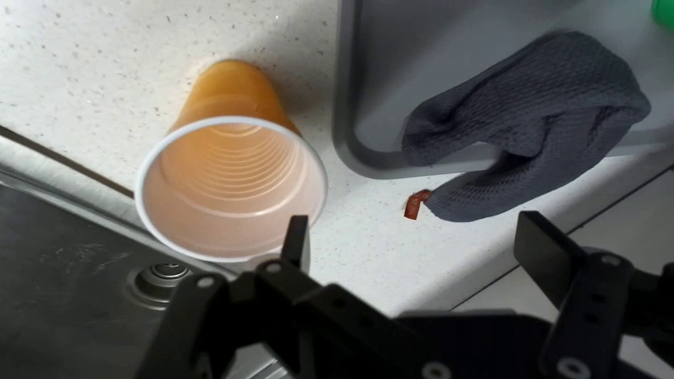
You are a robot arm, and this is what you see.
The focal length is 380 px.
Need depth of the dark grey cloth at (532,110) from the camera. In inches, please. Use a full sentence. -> From the viewpoint of this photo, the dark grey cloth at (532,110) is 10.7 inches away.
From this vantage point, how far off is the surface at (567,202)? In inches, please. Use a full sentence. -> The surface at (567,202) lies at roughly 18.1 inches from the camera.
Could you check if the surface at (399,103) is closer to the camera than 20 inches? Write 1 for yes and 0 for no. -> 1
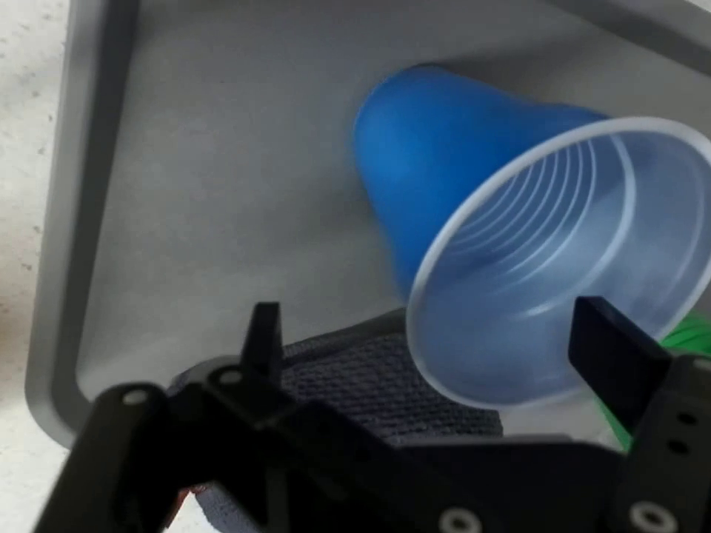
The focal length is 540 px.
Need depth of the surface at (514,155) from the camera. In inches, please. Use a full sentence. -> From the viewpoint of this photo, the surface at (514,155) is 5.2 inches away.
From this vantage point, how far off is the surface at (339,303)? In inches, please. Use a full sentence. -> The surface at (339,303) lies at roughly 11.3 inches from the camera.
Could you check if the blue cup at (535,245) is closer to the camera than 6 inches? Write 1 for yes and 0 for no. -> 0
